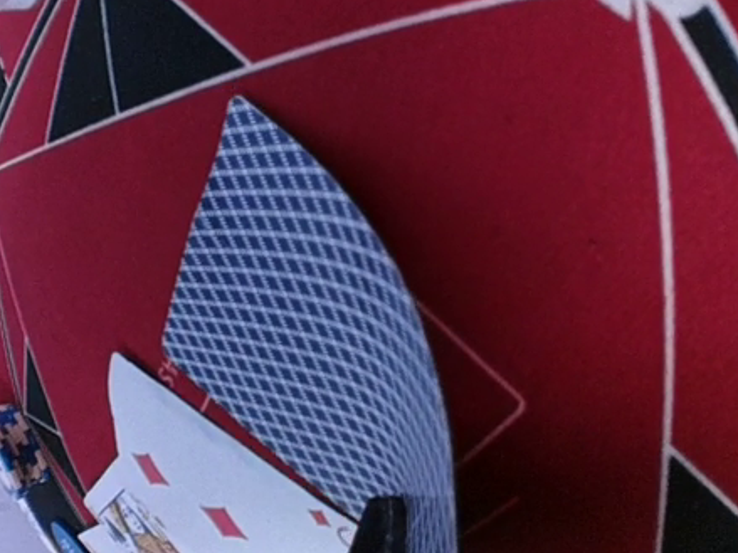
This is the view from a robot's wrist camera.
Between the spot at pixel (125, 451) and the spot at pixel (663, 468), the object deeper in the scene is the spot at pixel (125, 451).
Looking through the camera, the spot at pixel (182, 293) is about 4.5 inches away.
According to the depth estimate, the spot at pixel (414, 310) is 3.1 inches from the camera.
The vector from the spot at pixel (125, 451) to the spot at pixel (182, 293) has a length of 2.9 inches.
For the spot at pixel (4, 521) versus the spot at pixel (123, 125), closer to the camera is the spot at pixel (123, 125).
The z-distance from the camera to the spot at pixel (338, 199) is 3.2 inches.
